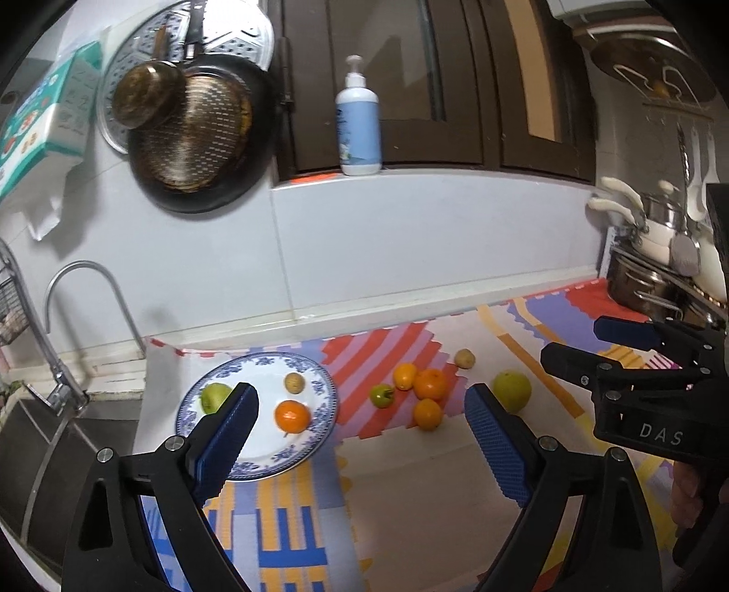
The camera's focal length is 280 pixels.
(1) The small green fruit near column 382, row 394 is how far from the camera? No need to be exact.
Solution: 315 mm.
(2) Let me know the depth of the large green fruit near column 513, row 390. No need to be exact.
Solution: 273 mm.
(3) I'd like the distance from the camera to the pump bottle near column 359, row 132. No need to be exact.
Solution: 333 mm.
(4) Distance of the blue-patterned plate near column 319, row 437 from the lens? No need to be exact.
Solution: 276 mm.
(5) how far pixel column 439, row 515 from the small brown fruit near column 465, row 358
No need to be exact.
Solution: 216 mm.
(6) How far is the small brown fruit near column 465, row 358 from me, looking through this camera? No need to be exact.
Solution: 361 mm.
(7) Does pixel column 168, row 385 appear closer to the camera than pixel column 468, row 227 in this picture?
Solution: Yes.
